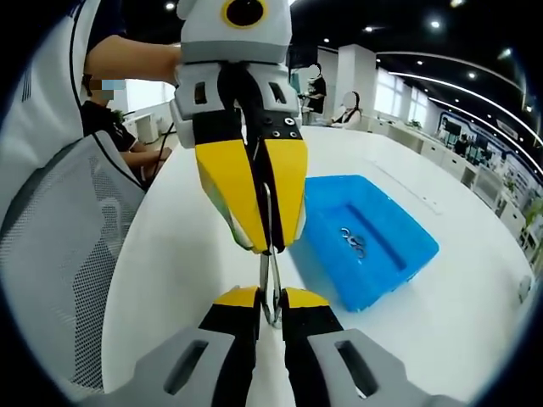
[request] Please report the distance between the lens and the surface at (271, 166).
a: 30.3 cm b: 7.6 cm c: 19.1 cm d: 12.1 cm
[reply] b
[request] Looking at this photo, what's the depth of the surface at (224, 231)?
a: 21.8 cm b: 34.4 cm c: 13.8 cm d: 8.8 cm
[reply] a
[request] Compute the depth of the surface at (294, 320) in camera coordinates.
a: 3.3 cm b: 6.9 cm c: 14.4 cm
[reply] b
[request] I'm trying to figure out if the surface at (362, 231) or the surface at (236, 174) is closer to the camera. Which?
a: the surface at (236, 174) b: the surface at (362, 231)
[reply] a
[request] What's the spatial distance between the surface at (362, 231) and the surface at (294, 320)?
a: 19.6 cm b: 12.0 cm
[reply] a
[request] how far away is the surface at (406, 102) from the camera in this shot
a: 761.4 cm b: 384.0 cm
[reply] b
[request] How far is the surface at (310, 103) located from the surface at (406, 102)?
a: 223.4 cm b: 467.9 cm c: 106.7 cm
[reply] b
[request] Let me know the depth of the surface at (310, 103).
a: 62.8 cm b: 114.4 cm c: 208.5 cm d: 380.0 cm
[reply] c
